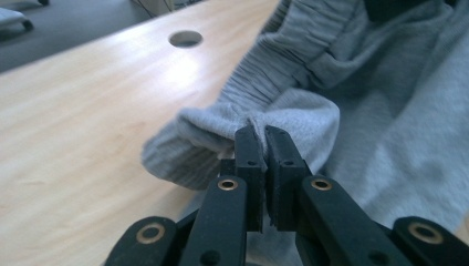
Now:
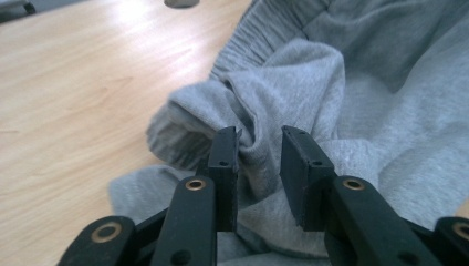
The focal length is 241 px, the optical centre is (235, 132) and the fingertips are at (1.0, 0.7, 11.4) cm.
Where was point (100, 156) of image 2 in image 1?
[121, 206]
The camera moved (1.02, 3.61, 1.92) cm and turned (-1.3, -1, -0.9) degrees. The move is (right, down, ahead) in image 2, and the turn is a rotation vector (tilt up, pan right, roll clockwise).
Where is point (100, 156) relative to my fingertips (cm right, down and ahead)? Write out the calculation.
Match in image 1: (121, 206)
Lens distortion: small
With the camera's turn undone = (121, 206) rotated by (1.3, 1, 0.9) degrees = (126, 198)
Shift in y = 198 − 156 = 42 px
Pixels from centre = 198 − 132 = 66 px
Depth = (focal length × move down − pixels from centre × move ahead) ÷ shift = (241 × 3.61 − 66 × 1.92) ÷ 42 = (870.01 − 126.72) ÷ 42 = 743.29 ÷ 42 = 17.7 cm
Right of the camera = (x − centre x) × depth ÷ focal length = (100 − 235) × 17.7 ÷ 241 = -9.9 cm
Down from the camera = (y − centre y) × depth ÷ focal length = (156 − 132) × 17.7 ÷ 241 = 1.8 cm
From the fingertips = (right, down, depth) − fingertips = (-9.9, 1.8, 17.7) − (1.0, 0.7, 11.4) = (-10.9, 1.1, 6.3) cm
Between the fingers? no
